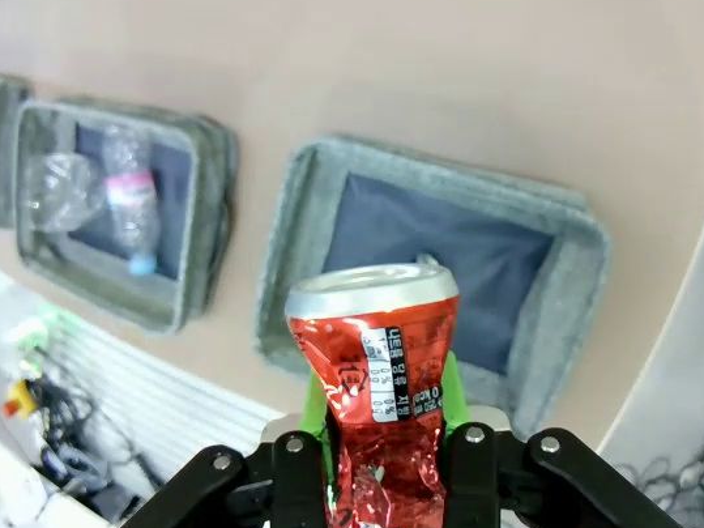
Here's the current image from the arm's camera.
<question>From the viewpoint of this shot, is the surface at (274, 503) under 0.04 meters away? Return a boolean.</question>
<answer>False</answer>
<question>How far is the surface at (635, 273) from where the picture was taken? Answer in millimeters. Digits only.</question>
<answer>405</answer>
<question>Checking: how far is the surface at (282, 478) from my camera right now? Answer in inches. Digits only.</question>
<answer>3.7</answer>
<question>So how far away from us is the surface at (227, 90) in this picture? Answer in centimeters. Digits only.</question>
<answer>46.4</answer>
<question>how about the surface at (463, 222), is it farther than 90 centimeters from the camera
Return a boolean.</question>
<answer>False</answer>
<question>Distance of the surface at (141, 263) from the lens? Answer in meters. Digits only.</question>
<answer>0.521</answer>
